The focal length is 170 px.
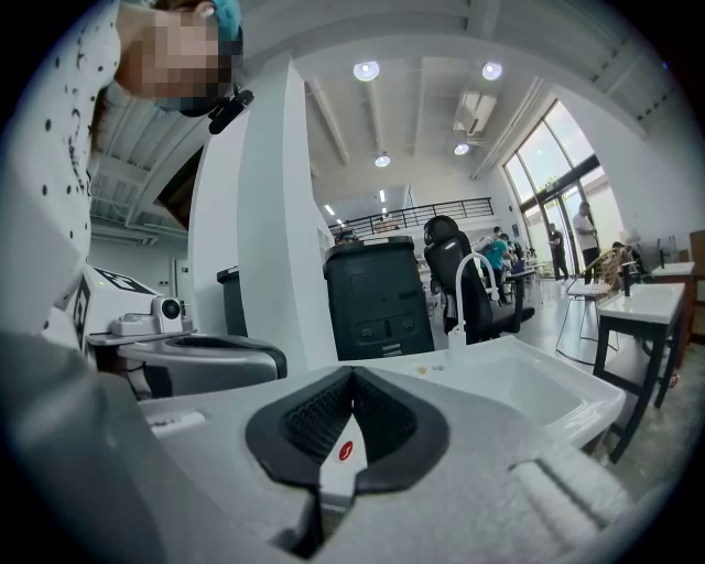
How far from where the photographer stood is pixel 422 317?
0.88 meters

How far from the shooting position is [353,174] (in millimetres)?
5509

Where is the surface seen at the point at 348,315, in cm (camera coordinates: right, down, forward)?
(-2.9, 16.3, 84.6)

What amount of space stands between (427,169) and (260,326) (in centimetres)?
717.0

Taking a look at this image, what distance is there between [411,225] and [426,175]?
206.2cm

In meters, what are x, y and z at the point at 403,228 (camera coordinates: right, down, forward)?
(1.630, -1.825, 5.211)

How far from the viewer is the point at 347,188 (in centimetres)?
560.7

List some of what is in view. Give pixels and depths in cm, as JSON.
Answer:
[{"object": "faucet", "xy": [459, 318], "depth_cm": 45.4}]

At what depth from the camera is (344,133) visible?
4.33 m

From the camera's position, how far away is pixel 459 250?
0.82m

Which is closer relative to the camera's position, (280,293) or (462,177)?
(280,293)

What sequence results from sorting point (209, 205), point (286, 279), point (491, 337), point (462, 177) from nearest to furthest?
1. point (286, 279)
2. point (491, 337)
3. point (209, 205)
4. point (462, 177)

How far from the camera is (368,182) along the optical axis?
18.006 ft

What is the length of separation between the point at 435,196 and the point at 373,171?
2.46m

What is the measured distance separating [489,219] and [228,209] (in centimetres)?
712.9

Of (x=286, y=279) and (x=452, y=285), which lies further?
(x=452, y=285)

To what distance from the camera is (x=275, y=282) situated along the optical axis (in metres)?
0.45

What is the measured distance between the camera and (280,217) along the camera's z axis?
0.44m
